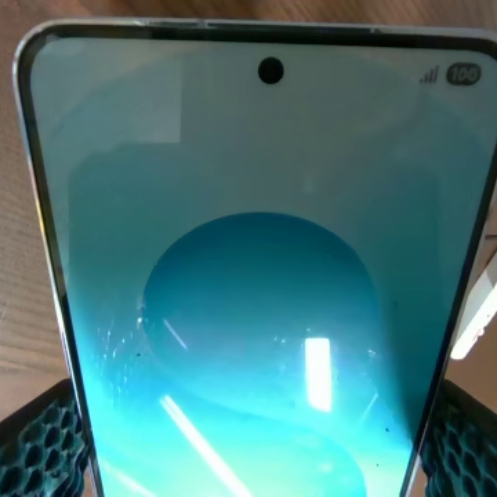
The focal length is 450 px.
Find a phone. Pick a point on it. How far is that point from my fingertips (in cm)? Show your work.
Where the fingertips would meet: pixel (245, 408), depth ≈ 9.5 cm
Phone: pixel (265, 158), depth ≈ 6.8 cm
Forward = object depth - fingertip depth = 6.8 - 9.5 = -2.7 cm
Right of the fingertips ≈ 0.3 cm
Down from the fingertips ≈ -4.8 cm
Distance = sqrt(forward^2 + right^2 + down^2) = sqrt((-2.7)^2 + 0.3^2 + (-4.8)^2) = 5.5 cm
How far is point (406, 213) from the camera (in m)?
0.07
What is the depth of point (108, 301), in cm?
7.8
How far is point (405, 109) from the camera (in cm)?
6.5
